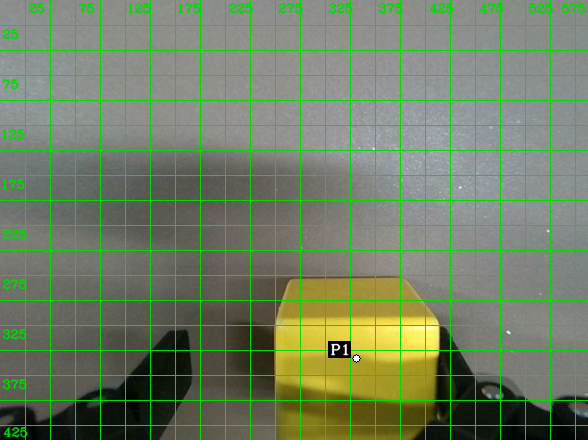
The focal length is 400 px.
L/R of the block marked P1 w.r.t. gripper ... Right.
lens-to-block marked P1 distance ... 4.7 inches.
